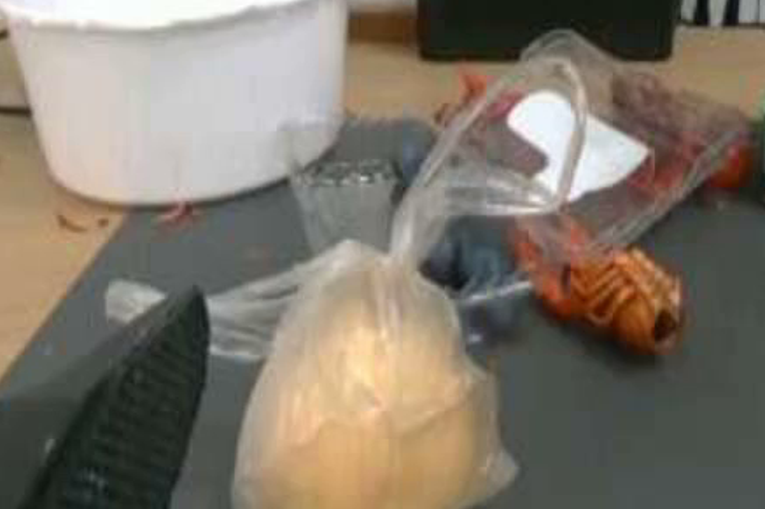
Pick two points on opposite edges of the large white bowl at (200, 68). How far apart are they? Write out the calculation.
Physical size ≈ 18.5 cm
Edge pixels: (25, 86), (344, 54)
Size in the image = sqrt((344 - 25)^2 + (86 - 54)^2) = 321 px
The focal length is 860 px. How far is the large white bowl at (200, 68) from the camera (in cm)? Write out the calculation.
Depth = focal length * physical size / size in the image = 860 * 18.5 / 321 = 49.6 cm
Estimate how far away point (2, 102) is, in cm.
66.2
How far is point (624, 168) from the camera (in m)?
0.45
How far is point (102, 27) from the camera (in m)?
0.45
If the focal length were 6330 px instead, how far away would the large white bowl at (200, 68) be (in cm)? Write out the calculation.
Depth = focal length * physical size / size in the image = 6330 * 18.5 / 321 = 364.8 cm
